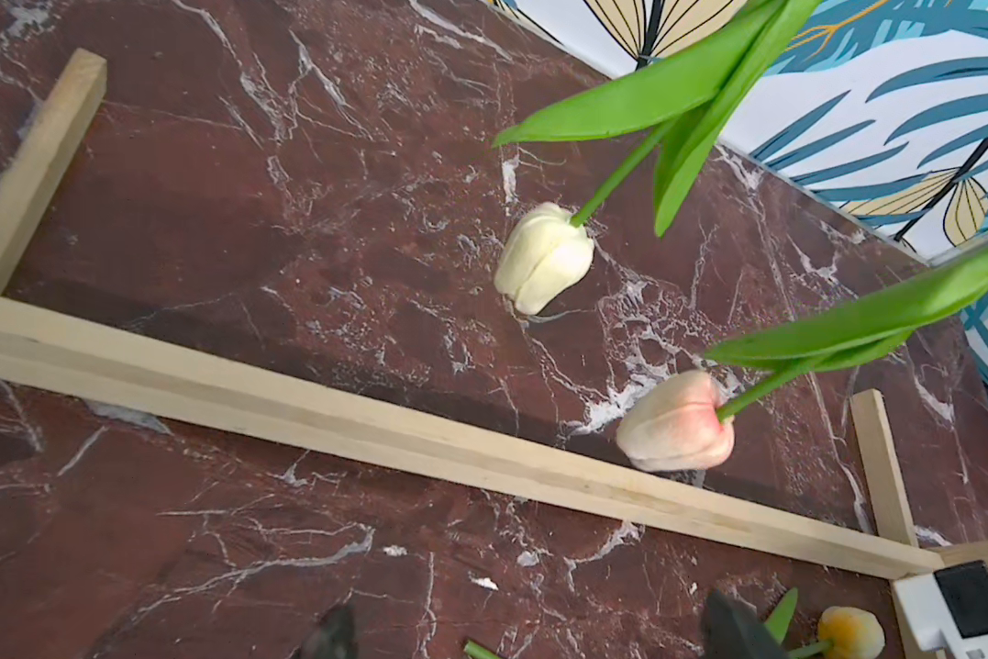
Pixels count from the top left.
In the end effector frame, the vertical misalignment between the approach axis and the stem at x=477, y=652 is 7.6in down.
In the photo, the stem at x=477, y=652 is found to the left of the gripper.
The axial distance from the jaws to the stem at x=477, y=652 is 4.9in.
